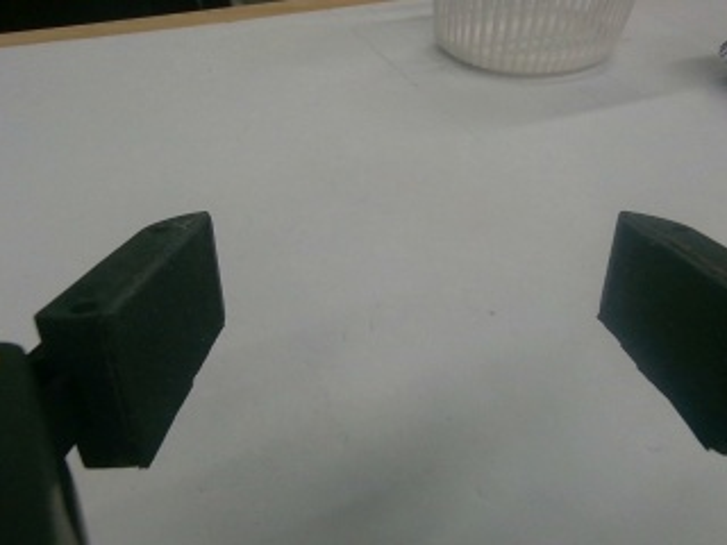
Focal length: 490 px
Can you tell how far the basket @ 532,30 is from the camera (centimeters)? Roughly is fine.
28
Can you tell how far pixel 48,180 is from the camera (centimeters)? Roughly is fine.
23
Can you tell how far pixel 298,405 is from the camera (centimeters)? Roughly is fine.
15
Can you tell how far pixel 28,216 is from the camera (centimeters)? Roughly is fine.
21
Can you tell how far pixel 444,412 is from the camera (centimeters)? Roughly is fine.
14
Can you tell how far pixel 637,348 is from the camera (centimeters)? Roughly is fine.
9
